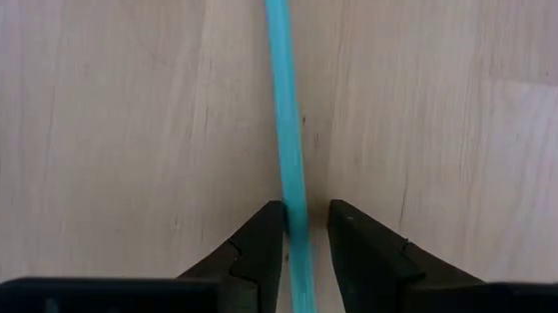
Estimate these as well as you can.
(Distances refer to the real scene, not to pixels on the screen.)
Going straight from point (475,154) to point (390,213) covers 3.3 centimetres.
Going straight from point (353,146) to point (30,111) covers 9.5 centimetres.
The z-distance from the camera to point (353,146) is 9.8 centimetres.
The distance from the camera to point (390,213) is 9.9 centimetres.
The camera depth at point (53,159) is 9.0 centimetres.
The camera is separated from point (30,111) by 8.9 centimetres.
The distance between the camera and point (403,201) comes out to 10.0 centimetres.
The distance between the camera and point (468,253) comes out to 10.2 centimetres.
